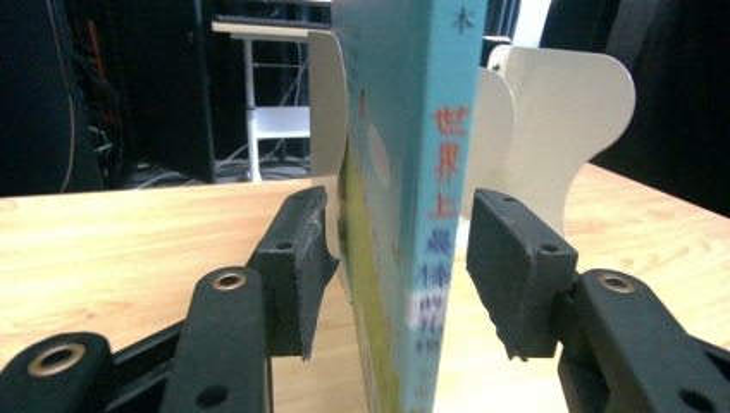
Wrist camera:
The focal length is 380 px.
Prompt: Is the spot at pixel (116, 267) or the spot at pixel (544, 54) the nearer one?
Response: spot at pixel (116, 267)

Prompt: Would the spot at pixel (522, 18) be more than 50 in from the camera in this shot? (yes/no)
Response: yes

Prompt: Which one is closer to the lens, the spot at pixel (660, 131) or the spot at pixel (155, 209), in this image?
Response: spot at pixel (155, 209)

